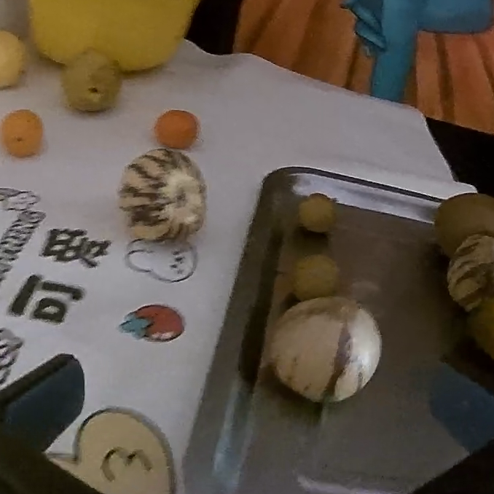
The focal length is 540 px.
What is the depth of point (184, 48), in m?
0.645
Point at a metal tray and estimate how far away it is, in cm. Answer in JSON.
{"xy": [261, 445], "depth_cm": 21.2}
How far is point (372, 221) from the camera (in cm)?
38.6
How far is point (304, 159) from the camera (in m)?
0.452
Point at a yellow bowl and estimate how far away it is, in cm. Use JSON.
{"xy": [135, 25], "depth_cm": 47.9}
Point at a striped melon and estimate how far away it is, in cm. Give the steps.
Pixel: (164, 192)
Opposite edges: (162, 148), (162, 240)
Apparent size = 240 - 148 = 92 px
Physical size ≈ 5.0 cm
Depth = focal length × physical size / apparent size = 540 × 5.0 / 92 = 29.3 cm
